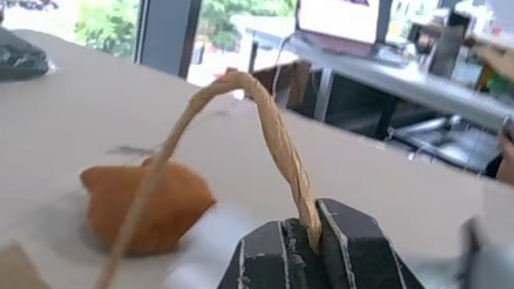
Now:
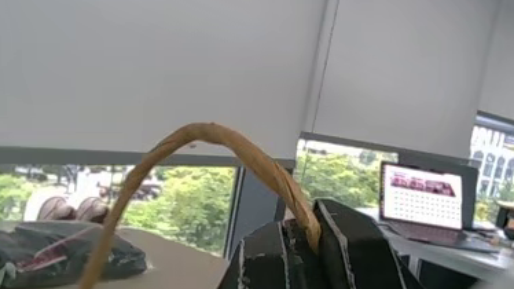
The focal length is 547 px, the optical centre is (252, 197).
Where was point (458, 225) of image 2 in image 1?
[372, 39]
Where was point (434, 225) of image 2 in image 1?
[349, 38]
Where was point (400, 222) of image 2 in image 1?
[315, 34]
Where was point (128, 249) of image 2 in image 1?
[26, 48]
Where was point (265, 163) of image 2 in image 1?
moved
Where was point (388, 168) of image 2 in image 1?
out of view
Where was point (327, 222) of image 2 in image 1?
on the gripper
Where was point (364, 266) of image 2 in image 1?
on the gripper
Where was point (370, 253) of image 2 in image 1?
on the gripper
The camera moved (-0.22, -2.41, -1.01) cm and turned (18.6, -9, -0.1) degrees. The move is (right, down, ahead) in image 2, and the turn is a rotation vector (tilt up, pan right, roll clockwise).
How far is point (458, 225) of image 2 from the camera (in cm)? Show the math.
Same point in image 1: (372, 39)
Lens distortion: small
Corrected for the turn = (372, 39) rotated by (-18.6, 9, 0.1) degrees = (460, 218)
Disparity in y = 218 − 225 = -7 px, too small to triangulate
Depth by eye ≈ 148.8 cm
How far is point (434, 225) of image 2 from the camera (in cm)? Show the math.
Same point in image 1: (349, 38)
Lens distortion: small
Corrected for the turn = (349, 38) rotated by (-18.6, 9, 0.1) degrees = (436, 218)
Disparity in y = 218 − 225 = -7 px, too small to triangulate
Depth by eye ≈ 147.8 cm
